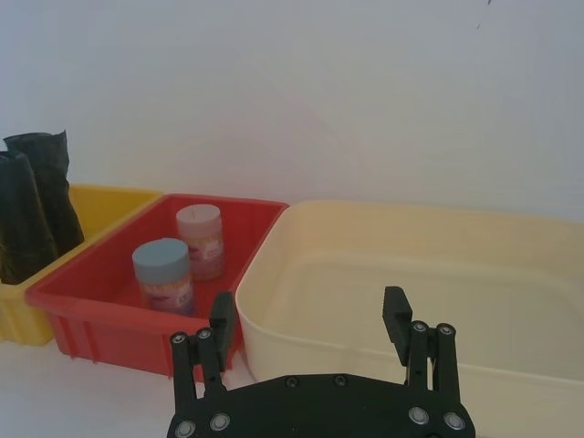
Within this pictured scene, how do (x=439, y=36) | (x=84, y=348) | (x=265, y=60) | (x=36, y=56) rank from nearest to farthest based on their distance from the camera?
1. (x=84, y=348)
2. (x=439, y=36)
3. (x=265, y=60)
4. (x=36, y=56)

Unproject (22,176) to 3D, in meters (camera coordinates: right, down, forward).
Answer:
(-0.267, -0.042, 0.349)

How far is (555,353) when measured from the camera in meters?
0.32

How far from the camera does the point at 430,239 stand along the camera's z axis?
0.43 m

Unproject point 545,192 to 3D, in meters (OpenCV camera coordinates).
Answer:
(0.307, -0.032, 0.433)

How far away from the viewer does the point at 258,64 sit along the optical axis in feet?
1.48

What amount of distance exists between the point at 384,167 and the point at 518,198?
0.554ft

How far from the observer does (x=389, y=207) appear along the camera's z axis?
1.403 ft

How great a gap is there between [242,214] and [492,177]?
0.32 metres

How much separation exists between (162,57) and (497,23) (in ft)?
1.32

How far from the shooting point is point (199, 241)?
392mm

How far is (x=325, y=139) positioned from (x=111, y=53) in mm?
320

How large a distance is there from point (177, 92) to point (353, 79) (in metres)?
0.24

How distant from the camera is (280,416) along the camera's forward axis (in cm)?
10.0

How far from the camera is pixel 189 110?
0.50 metres

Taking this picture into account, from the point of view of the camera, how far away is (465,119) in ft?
1.38

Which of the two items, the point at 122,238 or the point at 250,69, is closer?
the point at 122,238

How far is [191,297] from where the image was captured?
35.3 centimetres

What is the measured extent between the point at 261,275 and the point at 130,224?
0.18 metres

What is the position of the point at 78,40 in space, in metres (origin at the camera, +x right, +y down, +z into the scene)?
(-0.301, -0.250, 0.496)

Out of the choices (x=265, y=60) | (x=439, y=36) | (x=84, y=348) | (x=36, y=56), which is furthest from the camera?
(x=36, y=56)

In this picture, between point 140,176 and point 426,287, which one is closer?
point 426,287

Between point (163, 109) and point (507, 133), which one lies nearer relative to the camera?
point (507, 133)
